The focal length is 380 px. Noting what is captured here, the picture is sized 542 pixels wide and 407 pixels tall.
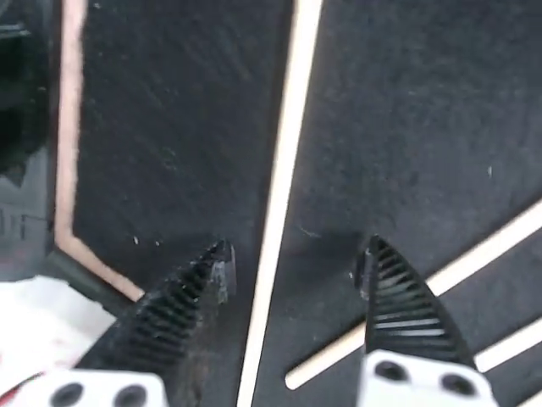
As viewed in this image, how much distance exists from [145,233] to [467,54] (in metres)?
0.110

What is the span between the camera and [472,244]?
0.129 meters

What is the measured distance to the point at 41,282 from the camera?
0.138m

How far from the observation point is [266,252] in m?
0.132

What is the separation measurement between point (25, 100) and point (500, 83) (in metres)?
0.132

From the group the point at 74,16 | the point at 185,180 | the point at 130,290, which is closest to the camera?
the point at 74,16

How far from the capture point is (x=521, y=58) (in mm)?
103

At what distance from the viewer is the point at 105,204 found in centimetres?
12.4

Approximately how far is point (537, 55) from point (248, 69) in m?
0.077

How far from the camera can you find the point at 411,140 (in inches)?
4.45

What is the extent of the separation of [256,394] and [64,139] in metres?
0.126

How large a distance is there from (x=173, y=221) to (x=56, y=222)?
39 millimetres

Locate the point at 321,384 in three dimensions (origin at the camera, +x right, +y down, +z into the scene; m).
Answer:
(0.023, 0.078, 0.161)

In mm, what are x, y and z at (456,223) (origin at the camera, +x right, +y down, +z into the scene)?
(62, 8, 125)

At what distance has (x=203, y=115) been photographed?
110 millimetres

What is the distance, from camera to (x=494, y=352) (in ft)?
0.494

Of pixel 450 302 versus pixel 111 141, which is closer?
pixel 111 141

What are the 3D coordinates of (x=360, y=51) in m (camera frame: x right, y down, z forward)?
(0.025, -0.039, 0.102)

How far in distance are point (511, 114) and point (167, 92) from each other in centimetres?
9.8

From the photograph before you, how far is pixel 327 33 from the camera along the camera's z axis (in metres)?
0.100

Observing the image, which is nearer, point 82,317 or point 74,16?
point 74,16

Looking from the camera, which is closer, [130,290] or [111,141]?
[111,141]

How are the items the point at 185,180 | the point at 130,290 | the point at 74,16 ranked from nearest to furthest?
1. the point at 74,16
2. the point at 185,180
3. the point at 130,290
